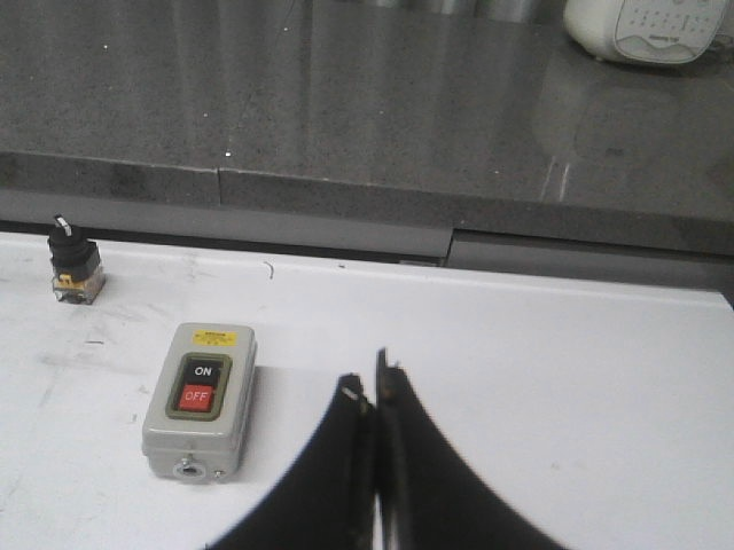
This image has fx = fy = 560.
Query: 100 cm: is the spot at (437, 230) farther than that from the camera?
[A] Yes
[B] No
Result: [B] No
